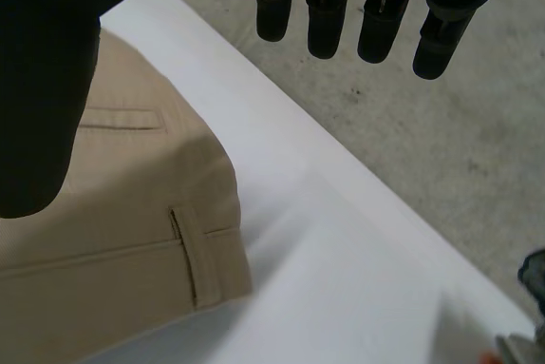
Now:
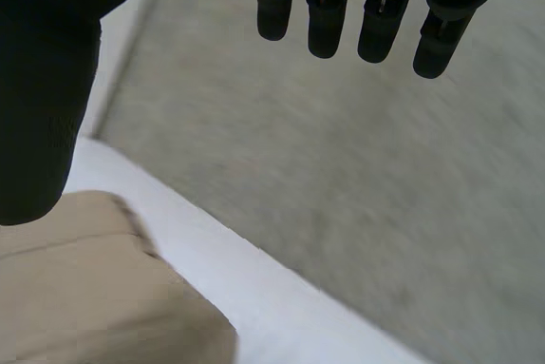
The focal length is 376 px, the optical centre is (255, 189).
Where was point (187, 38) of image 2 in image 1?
out of view
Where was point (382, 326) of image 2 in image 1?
[326, 125]
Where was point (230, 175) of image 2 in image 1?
out of view
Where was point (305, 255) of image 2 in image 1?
[263, 42]
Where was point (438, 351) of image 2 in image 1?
[374, 154]
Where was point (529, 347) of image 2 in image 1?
[460, 158]
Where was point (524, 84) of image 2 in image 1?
out of view
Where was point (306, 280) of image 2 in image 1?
[259, 70]
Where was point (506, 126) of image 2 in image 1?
out of view
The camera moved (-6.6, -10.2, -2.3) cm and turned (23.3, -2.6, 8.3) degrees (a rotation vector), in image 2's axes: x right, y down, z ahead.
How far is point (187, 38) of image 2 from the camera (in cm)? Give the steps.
In image 1: out of view, so can't triangulate
Estimated depth ≈ 82.5 cm
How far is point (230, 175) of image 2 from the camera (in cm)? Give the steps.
In image 1: out of view, so can't triangulate
Estimated depth ≈ 76.9 cm
